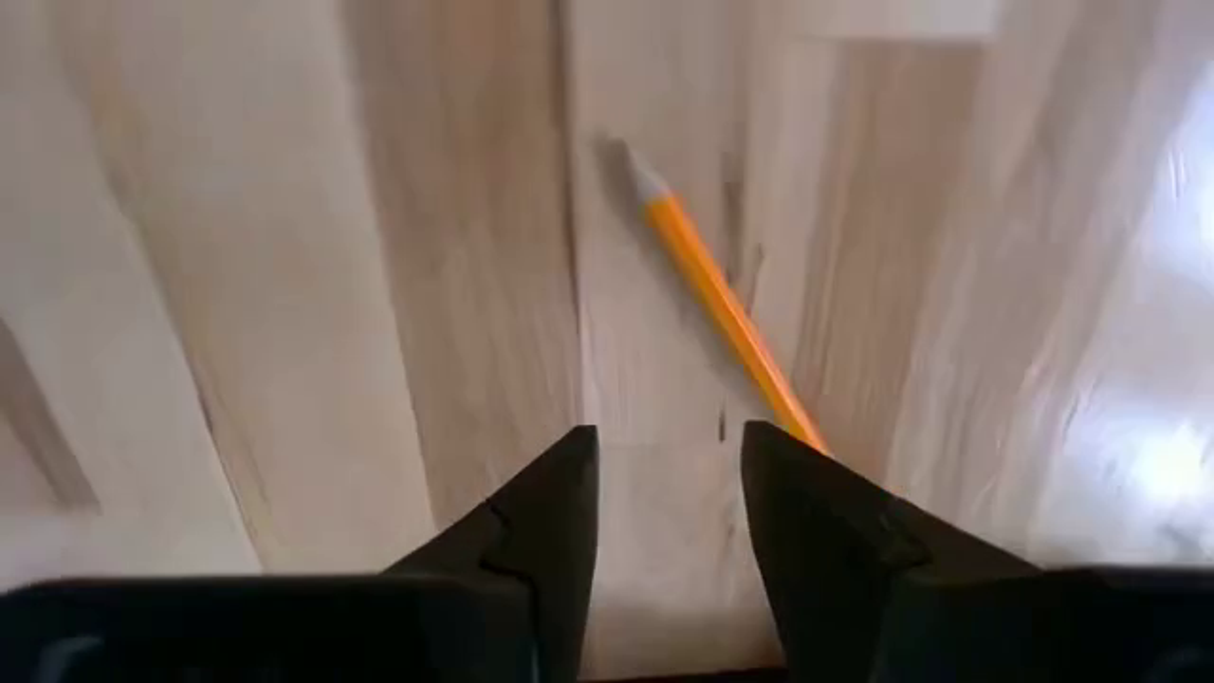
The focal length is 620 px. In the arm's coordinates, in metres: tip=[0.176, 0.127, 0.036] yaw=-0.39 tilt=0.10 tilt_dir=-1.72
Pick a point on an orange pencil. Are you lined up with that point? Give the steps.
Orange pencil: pixel (717, 315)
Where the gripper would land: (658, 336)
Gap right in the image ≈ 0.014 m
Gap up in the image ≈ 0.006 m
Image right, in the arm's axes = (cos(yaw), sin(yaw)) = (cos(-0.39), sin(-0.39)) = (0.925, -0.380)
Image up, in the arm's axes = (-sin(yaw), cos(yaw)) = (0.380, 0.925)
Move = gap right × image right + gap up × image up = 0.014 × (0.925, -0.380) + 0.006 × (0.380, 0.925) = (0.015, 0.000) m
Target = tip + move = (0.176, 0.127) + (0.015, 0.000) = (0.191, 0.127) m
Length of the move = √(0.015² + 0.000²) = 0.015 m
Lined up (within 0.02 m)? 0.015 < 0.02, so yes
